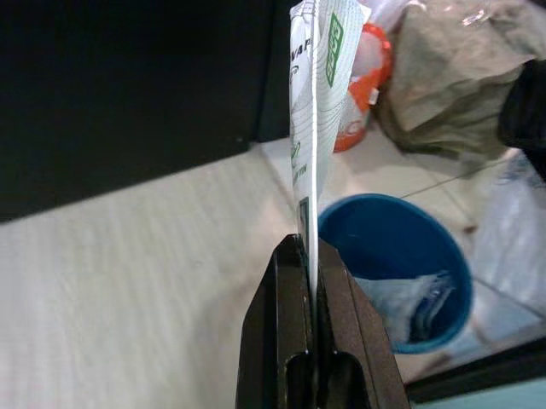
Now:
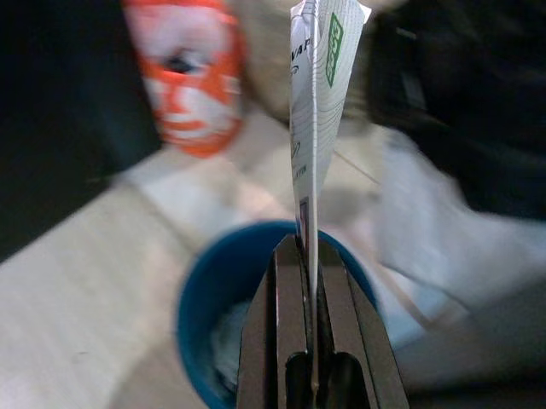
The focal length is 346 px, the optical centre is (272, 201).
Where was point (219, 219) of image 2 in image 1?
[326, 202]
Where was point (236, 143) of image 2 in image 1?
[354, 149]
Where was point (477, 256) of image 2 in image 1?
out of view
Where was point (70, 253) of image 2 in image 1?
[205, 188]
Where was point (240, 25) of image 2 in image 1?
[392, 51]
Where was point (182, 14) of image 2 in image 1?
hidden
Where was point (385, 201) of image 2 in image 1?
[488, 220]
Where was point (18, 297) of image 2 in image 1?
[164, 205]
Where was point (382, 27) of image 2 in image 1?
[533, 75]
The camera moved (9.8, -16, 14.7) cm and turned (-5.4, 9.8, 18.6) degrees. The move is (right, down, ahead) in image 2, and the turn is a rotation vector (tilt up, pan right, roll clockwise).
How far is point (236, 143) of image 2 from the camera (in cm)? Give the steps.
In image 1: (354, 149)
Lens distortion: small
With the camera's turn undone = (354, 149) rotated by (5.4, -9.8, -18.6) degrees = (269, 103)
Disparity in y = 103 - 143 = -40 px
Pixels from centre = 103 - 201 = -98 px
Depth = (focal length × move down - pixels from centre × move ahead) / disparity = (346 × (-16) - (-98) × 14.7) / (-40) = (-5536 - (-1440.6)) / (-40) = -4095.4 / (-40) = 102.4 cm
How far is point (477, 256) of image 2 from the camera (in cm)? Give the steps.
In image 1: out of view, so can't triangulate
Depth by eye ≈ 51.8 cm
